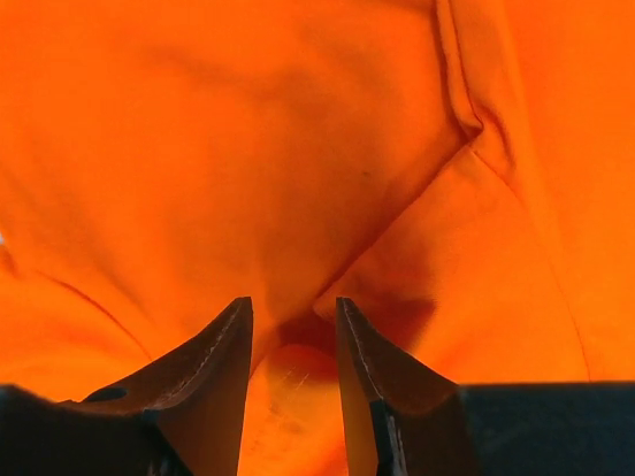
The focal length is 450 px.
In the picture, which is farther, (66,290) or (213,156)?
(66,290)

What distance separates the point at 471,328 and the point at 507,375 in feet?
0.094

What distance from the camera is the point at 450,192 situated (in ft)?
0.474

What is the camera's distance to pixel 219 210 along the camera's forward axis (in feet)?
0.493

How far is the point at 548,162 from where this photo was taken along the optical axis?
143 mm

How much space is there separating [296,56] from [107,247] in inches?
3.59

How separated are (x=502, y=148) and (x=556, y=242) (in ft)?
0.135

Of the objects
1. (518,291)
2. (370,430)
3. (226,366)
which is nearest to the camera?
(370,430)

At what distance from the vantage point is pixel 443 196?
14.5 cm

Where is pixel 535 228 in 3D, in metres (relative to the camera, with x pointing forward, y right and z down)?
(0.148, 0.071, -0.003)

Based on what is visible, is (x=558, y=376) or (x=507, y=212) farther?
(x=558, y=376)

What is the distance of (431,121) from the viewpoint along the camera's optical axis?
0.453 ft

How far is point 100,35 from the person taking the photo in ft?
0.417

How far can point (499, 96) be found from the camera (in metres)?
0.132

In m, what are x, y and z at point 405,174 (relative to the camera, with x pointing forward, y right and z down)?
(0.146, 0.028, -0.020)

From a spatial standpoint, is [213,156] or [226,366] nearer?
[226,366]

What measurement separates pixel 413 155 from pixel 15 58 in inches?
4.78

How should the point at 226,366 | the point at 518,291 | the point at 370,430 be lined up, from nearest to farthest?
1. the point at 370,430
2. the point at 226,366
3. the point at 518,291

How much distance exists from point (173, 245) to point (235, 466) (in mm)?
76

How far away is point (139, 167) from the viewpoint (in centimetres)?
14.4

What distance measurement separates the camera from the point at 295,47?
128 millimetres

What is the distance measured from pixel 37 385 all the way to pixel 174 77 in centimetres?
13.7

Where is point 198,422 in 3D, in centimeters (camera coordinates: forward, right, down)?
(7.9, -2.1, 3.3)
